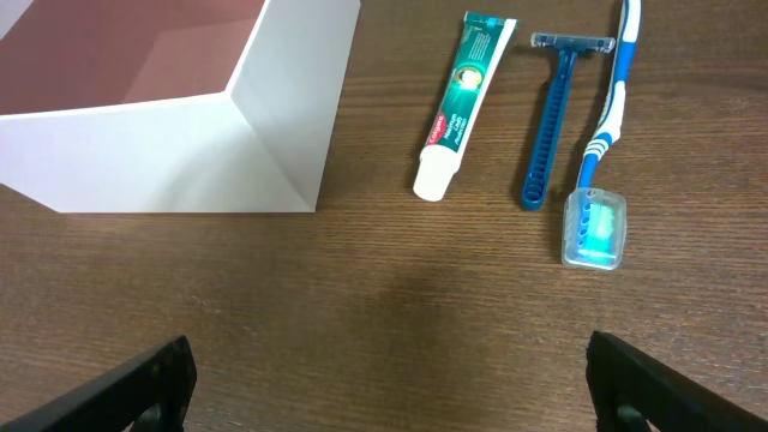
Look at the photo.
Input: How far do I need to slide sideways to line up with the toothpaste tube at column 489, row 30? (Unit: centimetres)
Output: right 6.8
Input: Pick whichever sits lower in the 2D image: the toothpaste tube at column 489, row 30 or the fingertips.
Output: the fingertips
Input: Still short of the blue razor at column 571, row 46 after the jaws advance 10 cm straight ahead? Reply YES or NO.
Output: YES
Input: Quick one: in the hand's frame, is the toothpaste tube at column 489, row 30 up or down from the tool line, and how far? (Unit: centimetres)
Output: up 7.5
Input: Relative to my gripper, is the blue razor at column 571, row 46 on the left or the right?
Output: right
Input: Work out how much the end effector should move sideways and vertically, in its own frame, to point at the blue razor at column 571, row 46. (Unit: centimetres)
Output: right 10.9, up 6.7
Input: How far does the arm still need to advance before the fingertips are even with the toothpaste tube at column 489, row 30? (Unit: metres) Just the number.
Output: 0.203
